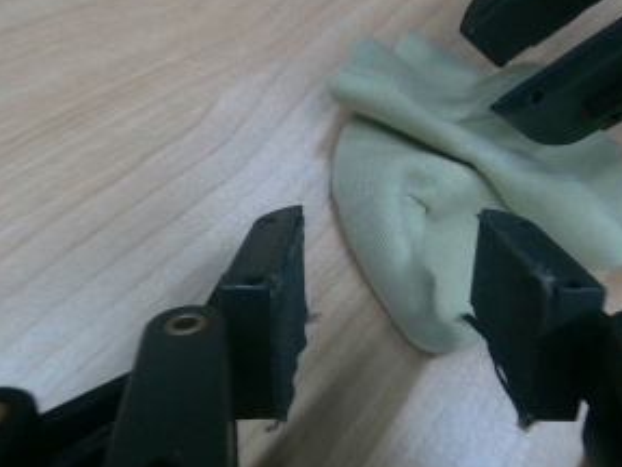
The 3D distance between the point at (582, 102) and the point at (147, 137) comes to 4 inches.
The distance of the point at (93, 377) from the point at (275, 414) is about 2 inches.
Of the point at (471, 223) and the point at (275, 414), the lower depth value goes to the point at (275, 414).
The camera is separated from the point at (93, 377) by 4 inches.
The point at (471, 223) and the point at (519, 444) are 2 inches apart.
